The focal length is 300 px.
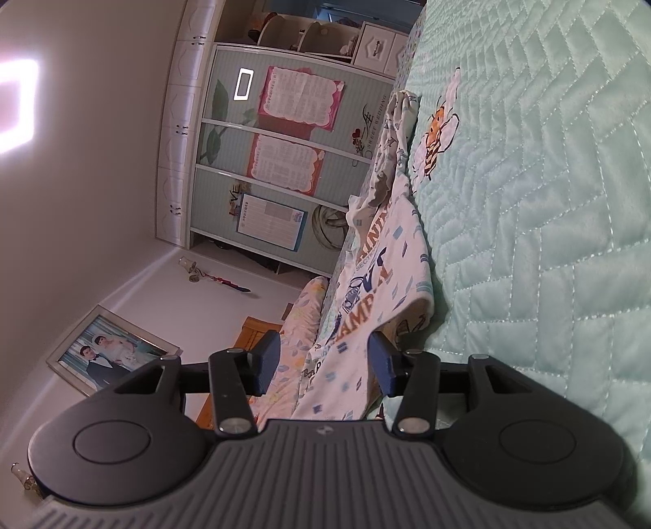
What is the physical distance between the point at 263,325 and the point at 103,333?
1.304m

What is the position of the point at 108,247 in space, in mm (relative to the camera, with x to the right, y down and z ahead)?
(-1944, -152, 2223)

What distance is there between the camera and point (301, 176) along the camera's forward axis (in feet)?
8.308

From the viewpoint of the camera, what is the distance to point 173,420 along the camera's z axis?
2.08 inches

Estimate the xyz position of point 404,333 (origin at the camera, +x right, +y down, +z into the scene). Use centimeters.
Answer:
(4.4, 3.8, 16.3)

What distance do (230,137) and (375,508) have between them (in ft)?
9.164

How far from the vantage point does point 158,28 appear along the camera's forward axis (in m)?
1.655

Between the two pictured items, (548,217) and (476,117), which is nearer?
(548,217)

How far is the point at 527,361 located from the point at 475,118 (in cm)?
16.3

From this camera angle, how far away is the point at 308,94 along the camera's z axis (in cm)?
215.8

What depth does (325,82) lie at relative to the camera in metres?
2.089

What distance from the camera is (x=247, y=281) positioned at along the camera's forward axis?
2.912m

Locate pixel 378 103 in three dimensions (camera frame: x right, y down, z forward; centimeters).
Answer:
(41.0, -124.9, 211.4)

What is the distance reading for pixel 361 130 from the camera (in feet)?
7.373

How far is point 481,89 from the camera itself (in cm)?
16.1

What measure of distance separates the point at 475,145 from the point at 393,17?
447.0 centimetres

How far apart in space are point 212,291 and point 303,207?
113.6 centimetres

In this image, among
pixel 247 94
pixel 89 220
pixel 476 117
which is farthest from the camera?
pixel 247 94

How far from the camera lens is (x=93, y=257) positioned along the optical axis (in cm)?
203.2

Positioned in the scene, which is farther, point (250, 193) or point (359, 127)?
point (250, 193)

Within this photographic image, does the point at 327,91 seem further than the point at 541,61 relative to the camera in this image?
Yes

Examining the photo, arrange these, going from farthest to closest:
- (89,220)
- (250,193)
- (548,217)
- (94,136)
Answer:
(250,193) → (89,220) → (94,136) → (548,217)

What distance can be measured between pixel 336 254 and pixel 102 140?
2.294 meters
